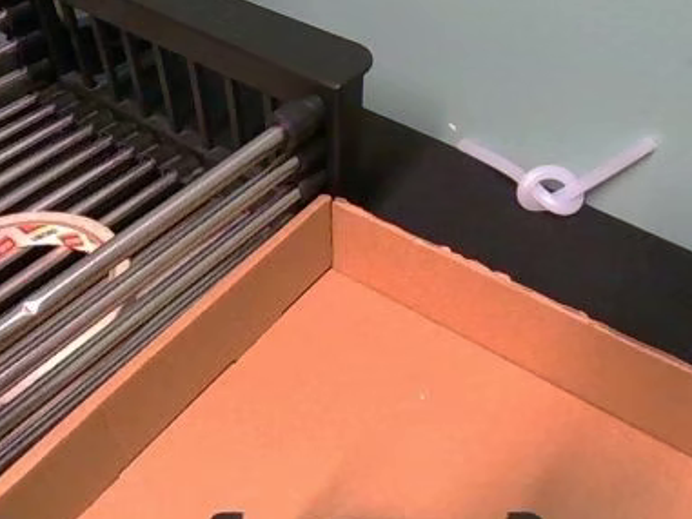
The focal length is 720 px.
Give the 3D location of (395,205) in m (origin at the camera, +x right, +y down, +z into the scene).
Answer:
(0.024, -0.026, 0.352)

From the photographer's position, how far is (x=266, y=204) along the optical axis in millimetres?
281

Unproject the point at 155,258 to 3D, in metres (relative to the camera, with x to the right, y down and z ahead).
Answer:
(-0.063, 0.000, 0.239)

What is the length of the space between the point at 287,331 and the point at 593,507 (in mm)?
134

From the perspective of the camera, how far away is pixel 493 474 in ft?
0.810

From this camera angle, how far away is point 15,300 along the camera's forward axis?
30.0cm

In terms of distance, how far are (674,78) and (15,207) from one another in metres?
0.294

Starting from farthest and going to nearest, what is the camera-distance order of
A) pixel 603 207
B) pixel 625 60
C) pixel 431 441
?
pixel 603 207 > pixel 625 60 > pixel 431 441

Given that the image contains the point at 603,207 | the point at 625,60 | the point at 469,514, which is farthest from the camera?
the point at 603,207

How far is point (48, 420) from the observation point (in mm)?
224

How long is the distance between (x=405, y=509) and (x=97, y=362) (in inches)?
4.52

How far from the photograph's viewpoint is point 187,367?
256 mm

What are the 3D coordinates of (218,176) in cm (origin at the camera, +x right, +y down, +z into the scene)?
(-4.3, -2.7, 24.5)

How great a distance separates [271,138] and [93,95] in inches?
6.80

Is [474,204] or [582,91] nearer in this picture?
[582,91]

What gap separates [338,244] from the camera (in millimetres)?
306

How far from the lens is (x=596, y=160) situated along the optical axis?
0.330 metres

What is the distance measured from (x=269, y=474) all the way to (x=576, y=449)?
0.111 m

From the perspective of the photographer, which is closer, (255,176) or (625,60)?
(255,176)

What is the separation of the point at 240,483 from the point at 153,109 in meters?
0.210

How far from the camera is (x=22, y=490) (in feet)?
0.684

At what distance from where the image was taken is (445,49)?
1.162 ft

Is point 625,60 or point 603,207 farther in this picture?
point 603,207
